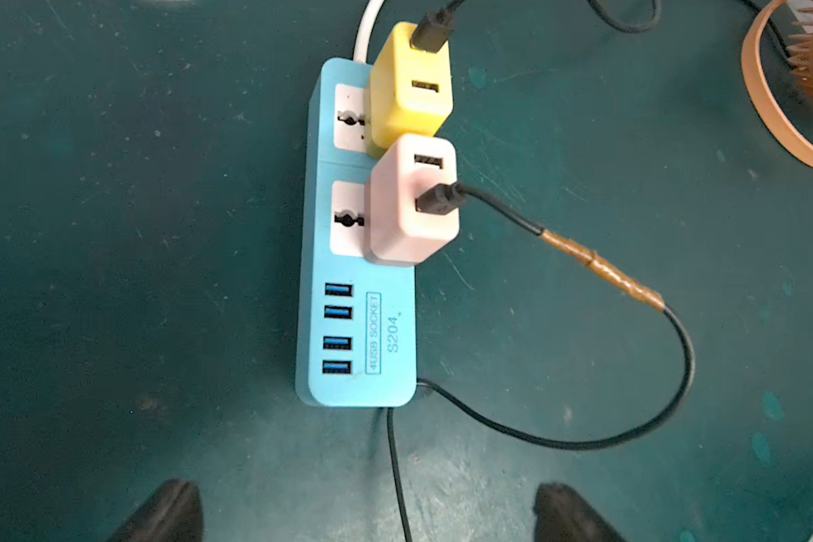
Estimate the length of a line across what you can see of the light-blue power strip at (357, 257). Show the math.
True size ≈ 15.4 cm
Edges: (354, 406), (363, 64)
Size in pixels = √((363 - 354)² + (406 - 64)²) = 342 px
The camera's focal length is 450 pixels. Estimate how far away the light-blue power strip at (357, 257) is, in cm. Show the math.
Depth = focal length × true size / size in pixels = 450 × 15.4 / 342 = 20.3 cm
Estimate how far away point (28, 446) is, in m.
0.18
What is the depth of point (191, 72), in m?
0.23
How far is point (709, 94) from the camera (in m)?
0.36
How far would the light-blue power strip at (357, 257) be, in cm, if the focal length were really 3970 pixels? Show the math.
Depth = focal length × true size / size in pixels = 3970 × 15.4 / 342 = 178.8 cm
